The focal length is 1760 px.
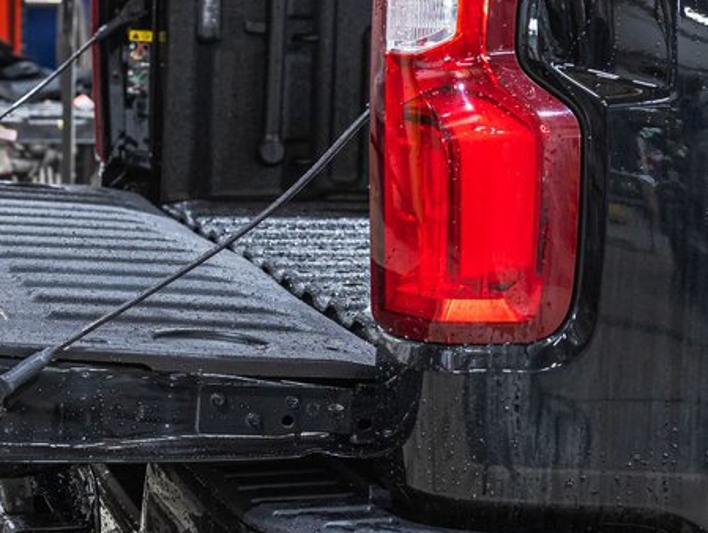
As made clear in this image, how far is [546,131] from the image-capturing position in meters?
1.70

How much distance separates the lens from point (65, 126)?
496 cm

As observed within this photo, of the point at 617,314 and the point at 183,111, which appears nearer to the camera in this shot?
the point at 617,314

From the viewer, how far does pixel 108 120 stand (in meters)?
3.31

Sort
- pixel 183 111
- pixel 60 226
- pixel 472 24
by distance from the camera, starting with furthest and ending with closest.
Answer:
pixel 183 111, pixel 60 226, pixel 472 24

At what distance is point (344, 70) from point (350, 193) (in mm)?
282

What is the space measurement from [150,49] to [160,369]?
1.56 metres

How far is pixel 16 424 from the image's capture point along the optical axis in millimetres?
1727

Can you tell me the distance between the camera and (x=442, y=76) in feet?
5.61

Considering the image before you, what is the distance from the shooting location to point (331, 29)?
329cm

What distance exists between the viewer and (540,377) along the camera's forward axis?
172 centimetres

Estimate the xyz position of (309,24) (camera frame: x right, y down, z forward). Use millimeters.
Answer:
(-83, -448, 3284)

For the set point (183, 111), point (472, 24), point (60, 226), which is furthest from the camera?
point (183, 111)

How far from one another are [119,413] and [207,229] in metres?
1.27

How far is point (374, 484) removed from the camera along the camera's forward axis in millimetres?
1850

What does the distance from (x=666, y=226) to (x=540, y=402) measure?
8.1 inches

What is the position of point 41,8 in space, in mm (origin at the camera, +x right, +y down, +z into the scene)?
(-2828, -2338, 15866)

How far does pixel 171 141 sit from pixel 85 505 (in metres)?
1.40

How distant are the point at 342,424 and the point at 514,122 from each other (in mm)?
357

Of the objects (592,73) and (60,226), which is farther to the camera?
(60,226)

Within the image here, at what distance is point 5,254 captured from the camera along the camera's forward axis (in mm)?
2425

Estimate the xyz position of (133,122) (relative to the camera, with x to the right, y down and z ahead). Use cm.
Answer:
(-41, -27, 328)

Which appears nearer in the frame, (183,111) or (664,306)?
(664,306)
